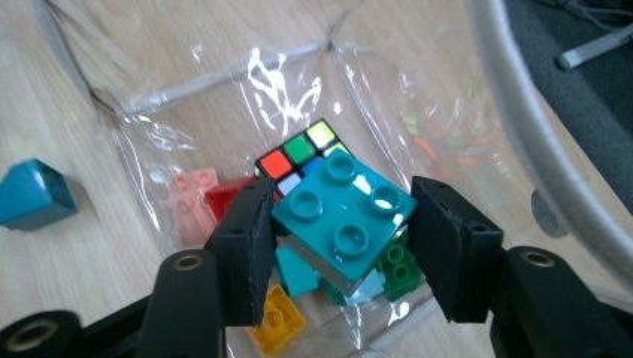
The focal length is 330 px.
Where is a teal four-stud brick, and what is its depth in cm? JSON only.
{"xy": [344, 214], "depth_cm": 9.0}
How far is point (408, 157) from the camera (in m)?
0.287
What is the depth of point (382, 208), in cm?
8.8
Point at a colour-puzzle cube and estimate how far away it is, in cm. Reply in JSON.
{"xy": [294, 154], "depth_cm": 20.2}
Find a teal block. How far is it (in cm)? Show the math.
Position in the image: (33, 196)
Endpoints: (19, 164), (42, 225)
Span in pixels = √((42 - 19)² + (225 - 164)²) = 65 px
Actual span ≈ 4.0 cm
Depth = focal length × actual span / span in pixels = 330 × 4.0 / 65 = 20.3 cm
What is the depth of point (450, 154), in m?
0.298
